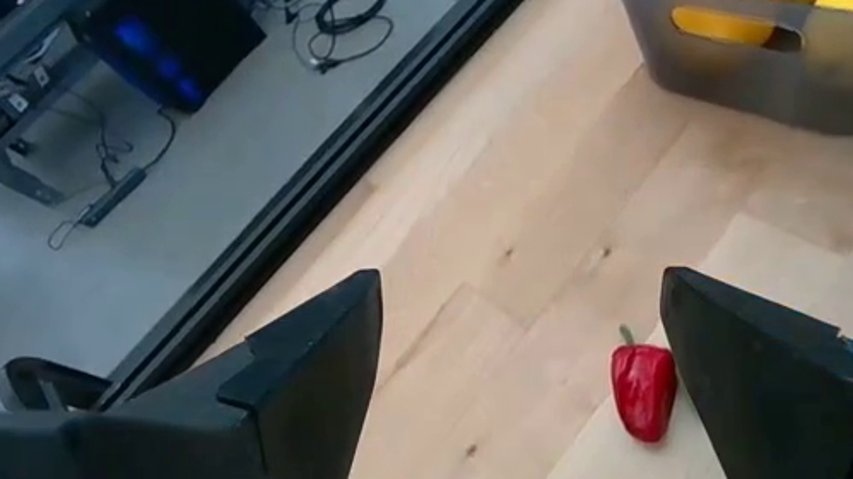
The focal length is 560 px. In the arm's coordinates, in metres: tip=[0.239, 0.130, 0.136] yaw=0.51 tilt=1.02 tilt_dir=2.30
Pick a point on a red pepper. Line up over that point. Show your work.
Red pepper: pixel (641, 365)
Spot straight below the gripper: (621, 460)
Offset right in the picture ≈ 0.016 m
Offset up in the picture ≈ 0.028 m
Picture right, in the arm's axes = (cos(yaw), sin(yaw)) = (cos(0.51), sin(0.51)) = (0.873, 0.488)
Picture up, in the arm's axes = (-sin(yaw), cos(yaw)) = (-0.488, 0.873)
Move = offset right × picture right + offset up × picture up = 0.016 × (0.873, 0.488) + 0.028 × (-0.488, 0.873) = (0.000, 0.032) m
Goal = tip + move = (0.239, 0.130) + (0.000, 0.032) = (0.239, 0.162) m
Length of the move = √(0.000² + 0.032²) = 0.032 m
Already lined up (within 0.02 m)? 0.032 ≥ 0.02, so no
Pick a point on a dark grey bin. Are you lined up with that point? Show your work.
Dark grey bin: pixel (828, 79)
Spot straight below the gripper: (621, 460)
Offset right in the picture ≈ 0.113 m
Offset up in the picture ≈ 0.130 m
Picture right, in the arm's axes = (cos(yaw), sin(yaw)) = (cos(0.51), sin(0.51)) = (0.873, 0.488)
Picture up, in the arm's axes = (-sin(yaw), cos(yaw)) = (-0.488, 0.873)
Move = offset right × picture right + offset up × picture up = 0.113 × (0.873, 0.488) + 0.130 × (-0.488, 0.873) = (0.035, 0.169) m
Goal = tip + move = (0.239, 0.130) + (0.035, 0.169) = (0.274, 0.299) m
Length of the move = √(0.035² + 0.169²) = 0.173 m
Lined up (within 0.02 m)? 0.173 ≥ 0.02, so no
